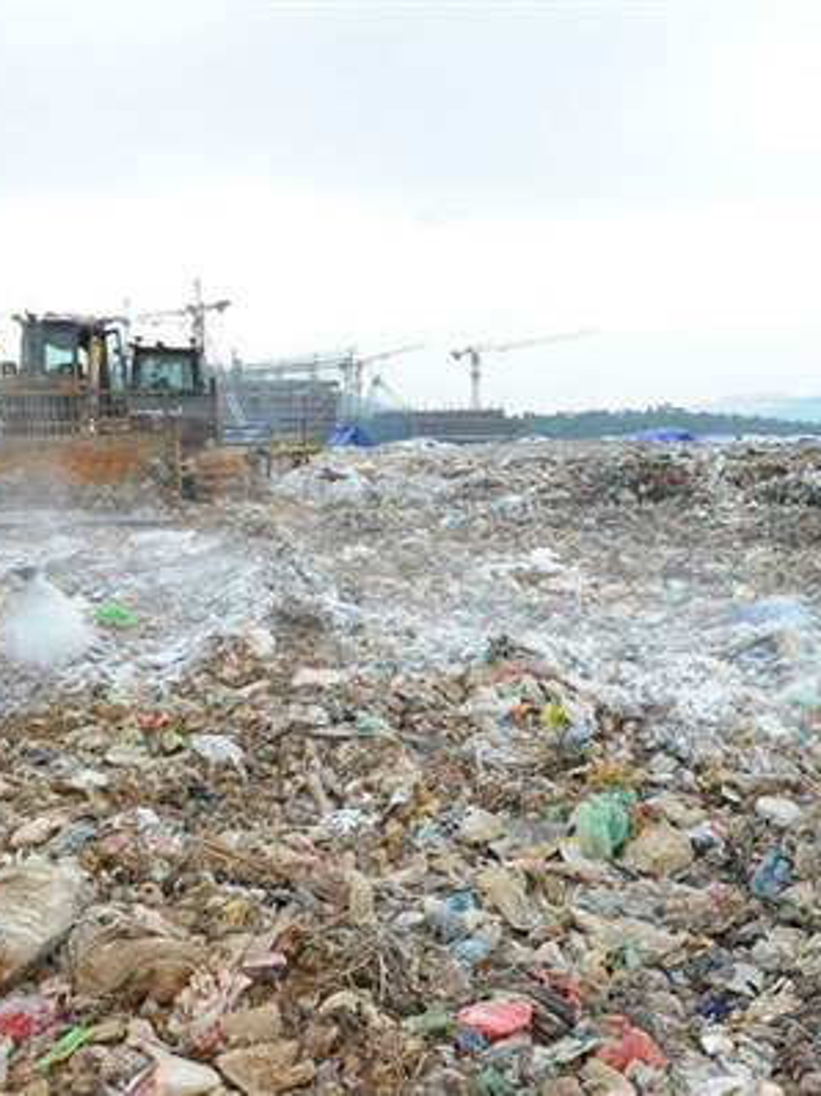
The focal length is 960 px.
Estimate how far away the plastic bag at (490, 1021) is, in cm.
243.6
